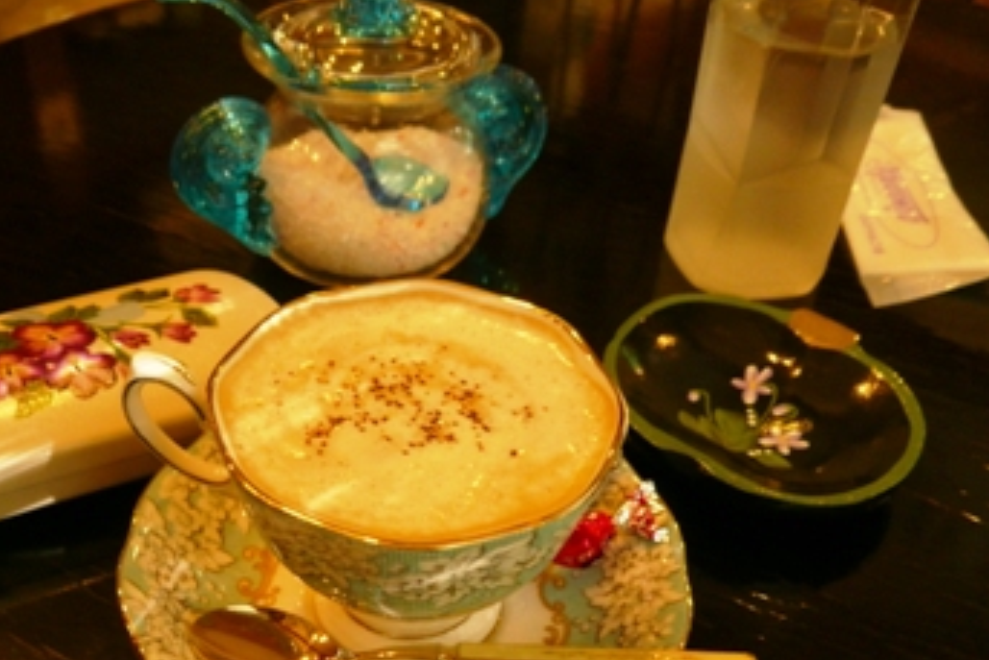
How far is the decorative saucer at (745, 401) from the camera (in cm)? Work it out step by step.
Endpoints: (621, 324), (907, 476)
Actual span ~ 10.2 cm
Span in pixels = sqrt((907 - 621)**2 + (476 - 324)**2) = 324 px
Focal length ~ 1120 px
Distance = focal length * actual span / span in pixels = 1120 * 10.2 / 324 = 35.3 cm
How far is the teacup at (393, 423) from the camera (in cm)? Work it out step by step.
Endpoints: (123, 413), (624, 413)
Actual span ~ 12.5 cm
Span in pixels = 624 - 123 = 501 px
Distance = focal length * actual span / span in pixels = 1120 * 12.5 / 501 = 27.9 cm
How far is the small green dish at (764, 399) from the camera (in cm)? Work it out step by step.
Endpoints: (621, 323), (907, 476)
Actual span ~ 10.2 cm
Span in pixels = sqrt((907 - 621)**2 + (476 - 323)**2) = 324 px
Distance = focal length * actual span / span in pixels = 1120 * 10.2 / 324 = 35.3 cm
